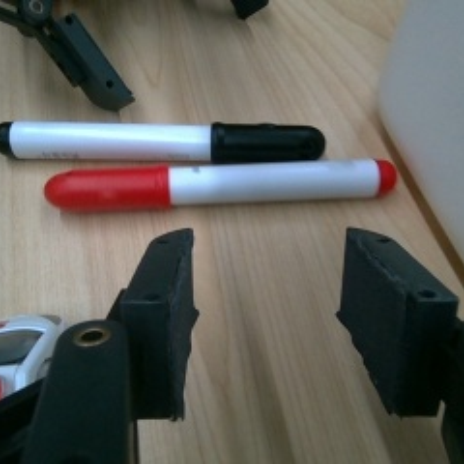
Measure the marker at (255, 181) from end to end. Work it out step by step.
Real size: about 13.7 cm
Edges: (45, 193), (394, 174)
Apparent size = sqrt((394 - 45)^2 + (193 - 174)^2) = 350 px
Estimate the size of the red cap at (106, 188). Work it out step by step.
Real size: about 4.6 cm
Edges: (45, 192), (166, 186)
Apparent size = sqrt((166 - 45)^2 + (192 - 186)^2) = 121 px
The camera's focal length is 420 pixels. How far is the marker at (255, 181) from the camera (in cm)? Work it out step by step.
Depth = focal length * real size / apparent size = 420 * 13.7 / 350 = 16.4 cm
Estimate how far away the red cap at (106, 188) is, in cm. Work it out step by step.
Depth = focal length * real size / apparent size = 420 * 4.6 / 121 = 16.0 cm
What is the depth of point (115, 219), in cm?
16.6
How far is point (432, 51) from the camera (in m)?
0.141
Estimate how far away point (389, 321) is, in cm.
7.8
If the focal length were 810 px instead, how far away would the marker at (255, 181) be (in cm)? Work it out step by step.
Depth = focal length * real size / apparent size = 810 * 13.7 / 350 = 31.7 cm
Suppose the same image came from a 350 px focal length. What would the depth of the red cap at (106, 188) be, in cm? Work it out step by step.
Depth = focal length * real size / apparent size = 350 * 4.6 / 121 = 13.3 cm
